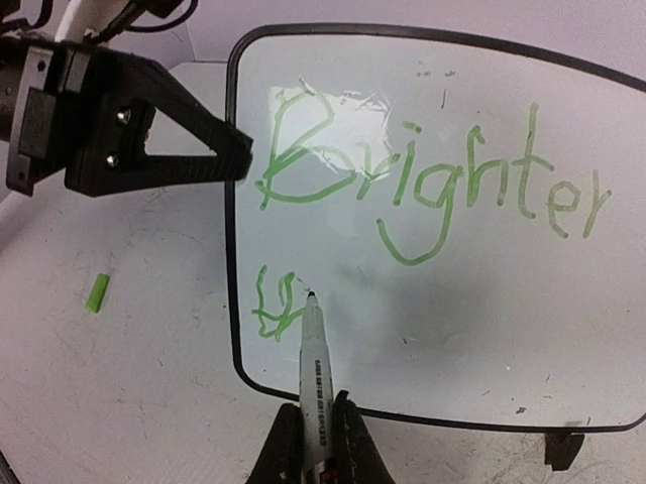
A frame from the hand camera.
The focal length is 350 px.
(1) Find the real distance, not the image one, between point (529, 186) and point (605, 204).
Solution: ~43 mm
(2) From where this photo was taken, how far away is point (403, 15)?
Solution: ~467 mm
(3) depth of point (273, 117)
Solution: ~152 mm
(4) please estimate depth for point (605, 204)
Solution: ~123 mm
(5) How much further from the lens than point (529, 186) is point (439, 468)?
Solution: ~55 mm
